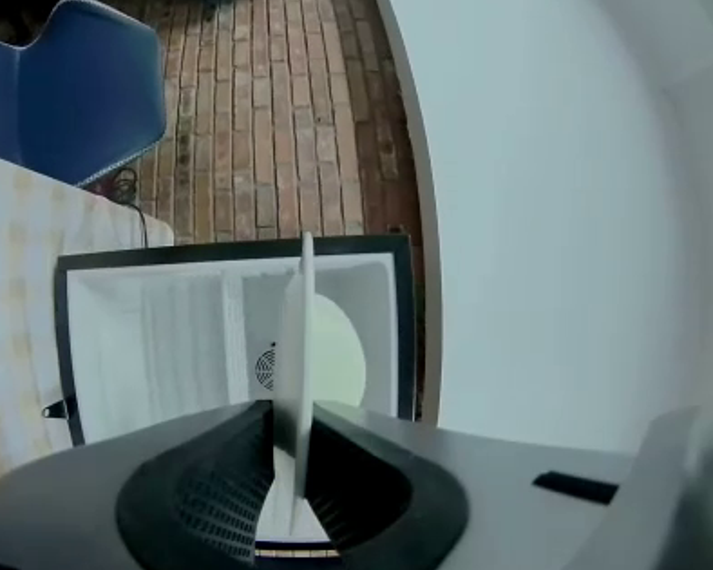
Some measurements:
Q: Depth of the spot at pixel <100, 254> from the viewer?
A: Roughly 244 mm from the viewpoint.
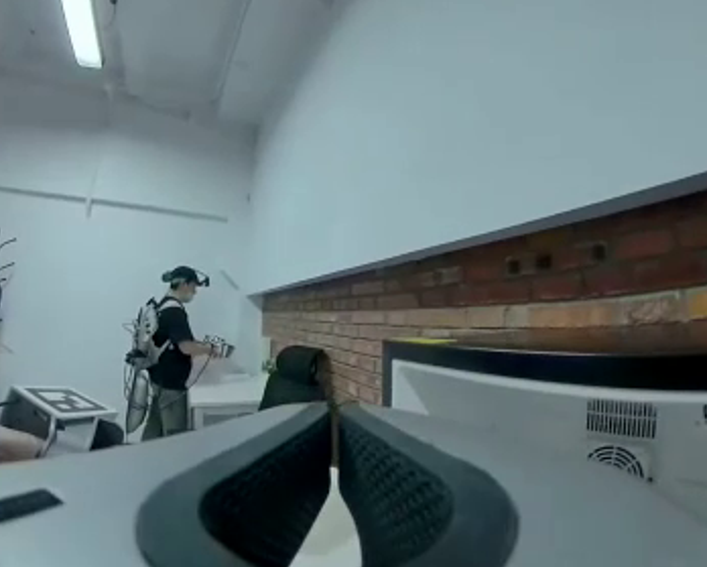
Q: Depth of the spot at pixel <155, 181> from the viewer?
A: Roughly 2328 mm from the viewpoint.
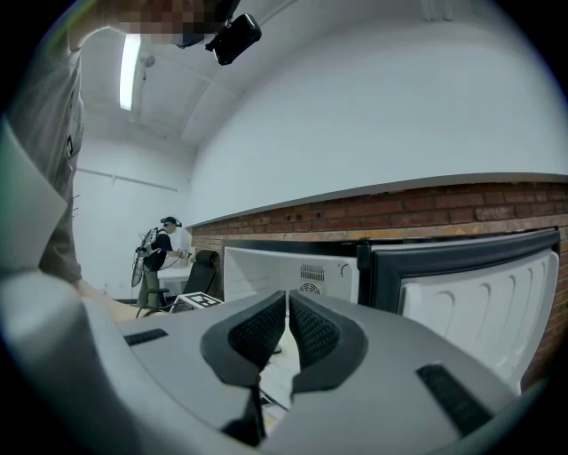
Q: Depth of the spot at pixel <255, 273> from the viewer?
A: Roughly 454 mm from the viewpoint.
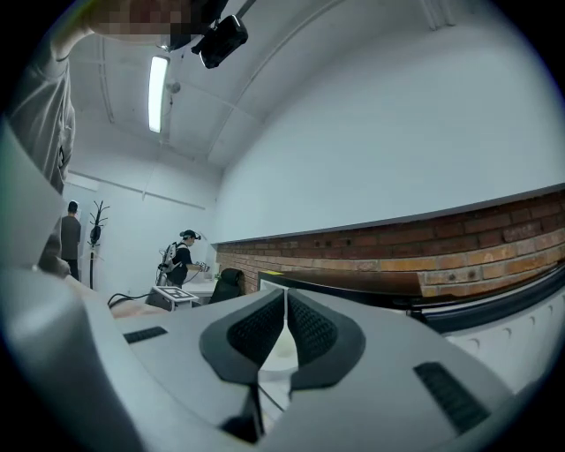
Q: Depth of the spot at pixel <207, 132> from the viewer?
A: Roughly 1840 mm from the viewpoint.
